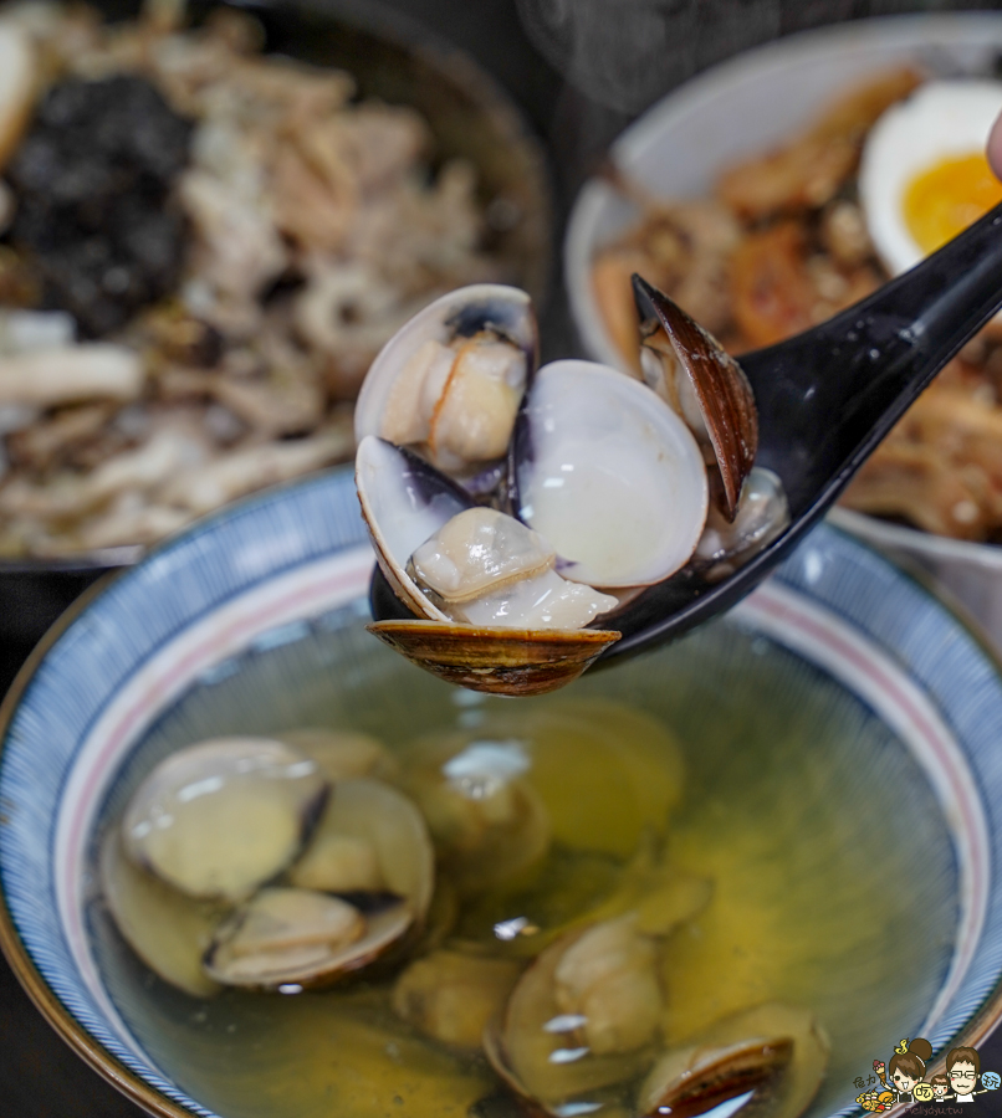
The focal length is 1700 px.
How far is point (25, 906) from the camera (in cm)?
28.6
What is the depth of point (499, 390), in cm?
29.8
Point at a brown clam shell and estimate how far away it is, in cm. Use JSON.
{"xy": [497, 655], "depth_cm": 26.2}
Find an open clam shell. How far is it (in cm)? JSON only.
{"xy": [433, 631], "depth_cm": 26.2}
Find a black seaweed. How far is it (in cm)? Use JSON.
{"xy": [102, 199], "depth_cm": 44.5}
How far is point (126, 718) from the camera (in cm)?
32.7
